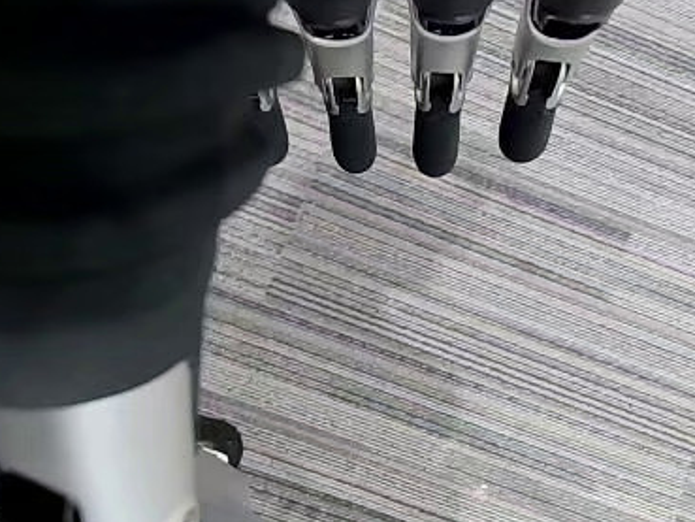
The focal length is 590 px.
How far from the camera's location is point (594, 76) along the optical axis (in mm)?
635

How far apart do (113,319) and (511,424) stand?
54.3 cm

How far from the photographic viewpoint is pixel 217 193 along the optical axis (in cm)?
6.9

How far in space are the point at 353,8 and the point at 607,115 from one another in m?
0.57

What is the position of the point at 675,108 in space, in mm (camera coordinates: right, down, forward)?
(354, -164, 631)

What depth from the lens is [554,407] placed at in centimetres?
55.8

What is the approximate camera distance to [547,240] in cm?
59.4

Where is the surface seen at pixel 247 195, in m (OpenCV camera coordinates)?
(-0.012, -0.008, 0.076)

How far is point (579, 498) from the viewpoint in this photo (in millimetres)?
541

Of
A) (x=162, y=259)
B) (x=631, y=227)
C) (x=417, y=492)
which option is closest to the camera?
(x=162, y=259)

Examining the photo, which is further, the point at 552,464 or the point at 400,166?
the point at 400,166

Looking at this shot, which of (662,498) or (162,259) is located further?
(662,498)

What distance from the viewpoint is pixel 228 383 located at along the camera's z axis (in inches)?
21.90

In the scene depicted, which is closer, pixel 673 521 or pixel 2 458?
pixel 2 458

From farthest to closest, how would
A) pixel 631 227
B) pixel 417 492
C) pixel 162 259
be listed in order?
pixel 631 227
pixel 417 492
pixel 162 259

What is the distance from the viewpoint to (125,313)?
0.07 meters

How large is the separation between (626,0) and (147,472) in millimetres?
734

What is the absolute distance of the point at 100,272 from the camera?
6.2 centimetres

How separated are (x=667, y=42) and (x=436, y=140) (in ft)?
1.94

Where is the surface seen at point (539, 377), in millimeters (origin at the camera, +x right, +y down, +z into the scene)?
(189, 115, 564)

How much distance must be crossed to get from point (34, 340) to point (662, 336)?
2.051 feet

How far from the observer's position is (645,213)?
604mm
